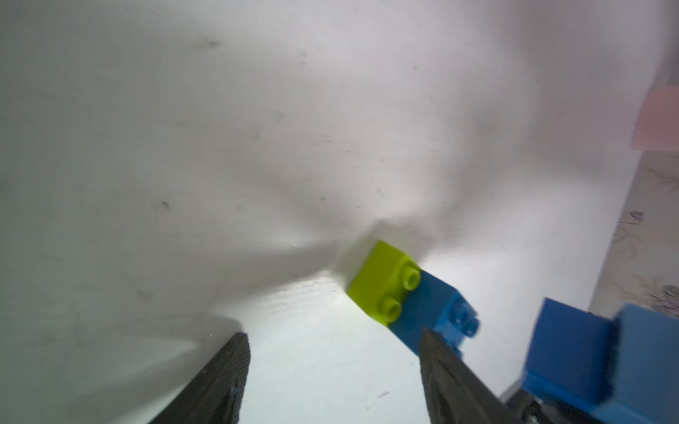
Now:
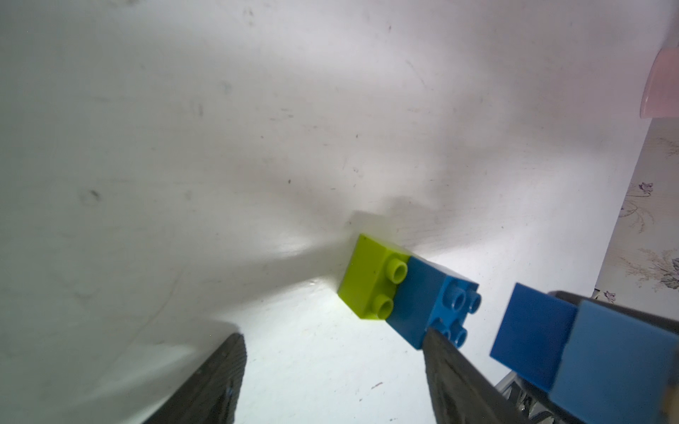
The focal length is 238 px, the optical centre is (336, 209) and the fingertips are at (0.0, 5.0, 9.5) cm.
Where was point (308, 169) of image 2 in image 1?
[339, 188]
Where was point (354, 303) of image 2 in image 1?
[363, 302]
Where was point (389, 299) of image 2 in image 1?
[397, 303]
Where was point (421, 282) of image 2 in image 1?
[430, 293]
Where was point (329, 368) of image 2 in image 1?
[340, 374]
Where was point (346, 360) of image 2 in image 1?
[357, 368]
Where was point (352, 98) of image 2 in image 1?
[381, 127]
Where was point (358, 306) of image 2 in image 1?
[367, 305]
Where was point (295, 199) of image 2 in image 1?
[325, 214]
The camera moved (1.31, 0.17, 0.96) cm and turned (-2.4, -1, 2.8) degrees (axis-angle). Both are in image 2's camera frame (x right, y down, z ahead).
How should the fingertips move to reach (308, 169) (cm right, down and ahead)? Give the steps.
Same point in image 1: (339, 188)
Lens distortion: small
Without the rotation = (339, 188) rotated by (2.4, 1, -2.8) degrees = (342, 178)
Disparity in x = 342 - 308 = 34 px
Pixels from centre = 342 - 336 = 6 px
Depth = (focal length * move right - pixels from centre * move ahead) / disparity = (238 * 1.31 - 6 * 0.96) / 34 = (311.78 - 5.76) / 34 = 306.02 / 34 = 9.0 cm
Right of the camera = (x - centre x) * depth / focal length = (308 - 336) * 9.0 / 238 = -1.1 cm
Down from the camera = (y - centre y) * depth / focal length = (169 - 209) * 9.0 / 238 = -1.5 cm
From the fingertips = (right, down, depth) - fingertips = (-1.1, -1.5, 9.0) - (0.0, 5.0, 9.5) = (-1.1, -6.5, -0.5) cm
Between the fingers? no
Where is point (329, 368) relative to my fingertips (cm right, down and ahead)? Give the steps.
Same point in image 1: (340, 374)
Lens distortion: small
Without the rotation = (340, 374) rotated by (2.4, 1, -2.8) degrees = (352, 359)
Disparity in x = 352 - 329 = 23 px
Pixels from centre = 352 - 336 = 16 px
Depth = (focal length * move right - pixels from centre * move ahead) / disparity = (238 * 1.31 - 16 * 0.96) / 23 = (311.78 - 15.36) / 23 = 296.42 / 23 = 12.9 cm
Right of the camera: about -0.4 cm
Down from the camera: about 8.1 cm
From the fingertips = (right, down, depth) - fingertips = (-0.4, 8.1, 12.9) - (0.0, 5.0, 9.5) = (-0.4, 3.1, 3.4) cm
Between the fingers? no
